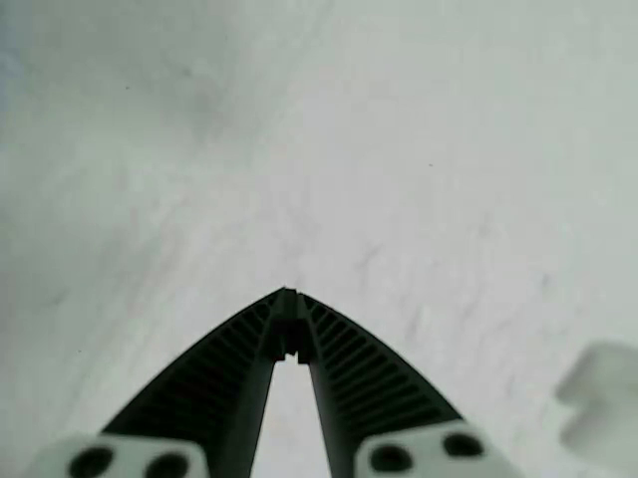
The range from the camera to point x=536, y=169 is 18 centimetres.
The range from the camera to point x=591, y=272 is 19 centimetres.
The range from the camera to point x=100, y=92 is 16 centimetres.
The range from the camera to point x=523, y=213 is 18 centimetres.
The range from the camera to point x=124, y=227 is 17 centimetres.
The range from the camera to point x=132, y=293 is 18 centimetres.
